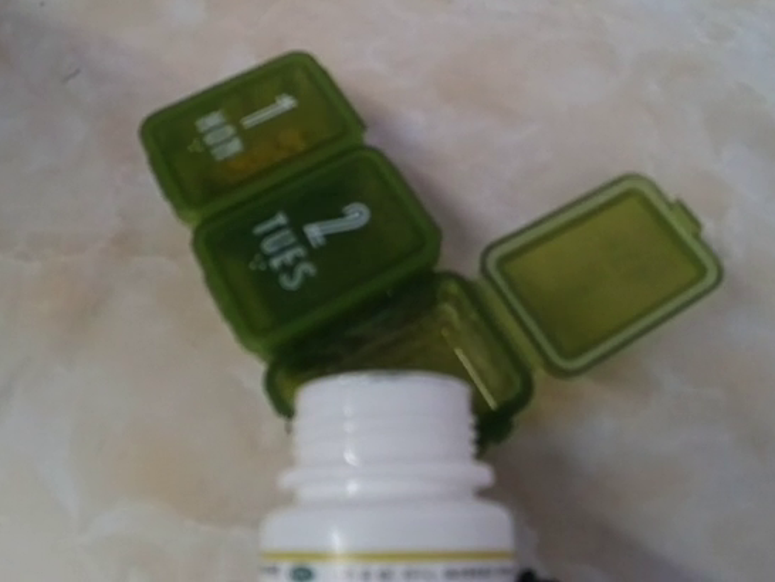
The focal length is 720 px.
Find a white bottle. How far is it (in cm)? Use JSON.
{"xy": [385, 479], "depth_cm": 8.5}
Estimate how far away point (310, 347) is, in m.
0.121
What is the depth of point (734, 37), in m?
0.197
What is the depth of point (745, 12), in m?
0.204
